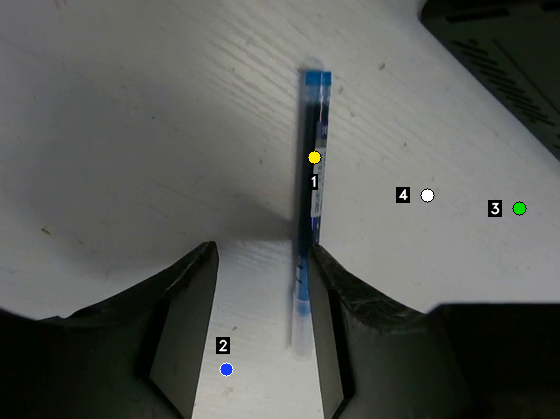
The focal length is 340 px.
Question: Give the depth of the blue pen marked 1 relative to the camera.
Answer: Judging by eye, the blue pen marked 1 is 13.9 centimetres from the camera.

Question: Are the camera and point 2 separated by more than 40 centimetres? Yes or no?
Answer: No

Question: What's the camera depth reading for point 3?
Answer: From the viewpoint of this photo, point 3 is 18.8 centimetres away.

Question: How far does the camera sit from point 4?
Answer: In camera coordinates, point 4 has a depth of 16.9 centimetres.

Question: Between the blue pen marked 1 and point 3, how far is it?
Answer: The Euclidean distance from point 3 to the blue pen marked 1 measures 13.1 centimetres.

